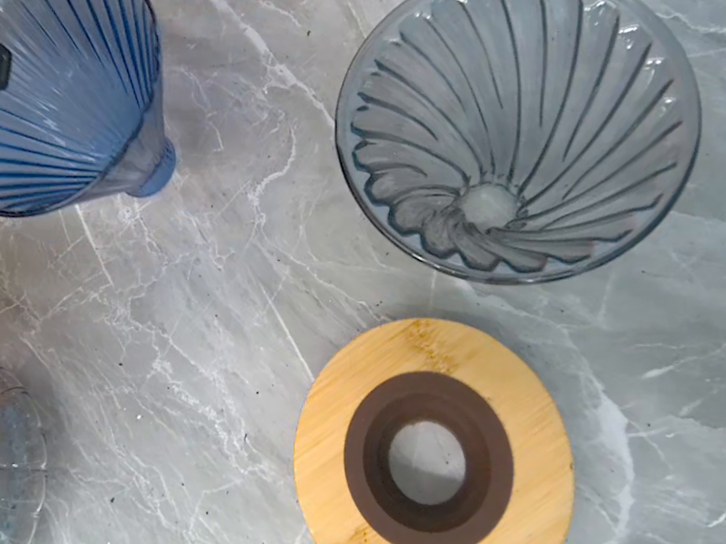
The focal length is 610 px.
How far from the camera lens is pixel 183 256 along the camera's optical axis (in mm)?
297

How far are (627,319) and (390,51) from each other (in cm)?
14.0

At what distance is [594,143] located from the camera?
0.235m

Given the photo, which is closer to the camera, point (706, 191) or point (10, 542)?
point (10, 542)

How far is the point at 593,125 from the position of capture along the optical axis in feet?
0.773

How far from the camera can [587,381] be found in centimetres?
26.4

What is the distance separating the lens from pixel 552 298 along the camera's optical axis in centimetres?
27.4

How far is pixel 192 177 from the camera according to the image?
0.308 metres

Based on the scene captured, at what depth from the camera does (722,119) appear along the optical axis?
11.37 inches

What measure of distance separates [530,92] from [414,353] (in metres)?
0.103

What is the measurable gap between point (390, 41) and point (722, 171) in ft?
0.506

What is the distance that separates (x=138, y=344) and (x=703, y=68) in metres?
0.283

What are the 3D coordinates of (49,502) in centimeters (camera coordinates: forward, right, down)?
(26.9, -14.6, 10.0)

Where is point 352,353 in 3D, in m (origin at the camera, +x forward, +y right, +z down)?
(0.248, -0.006, 0.030)

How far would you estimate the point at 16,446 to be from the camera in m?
0.244

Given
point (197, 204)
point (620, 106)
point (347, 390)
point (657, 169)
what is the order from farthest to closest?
1. point (197, 204)
2. point (347, 390)
3. point (620, 106)
4. point (657, 169)

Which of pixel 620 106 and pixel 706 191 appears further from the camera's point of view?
pixel 706 191
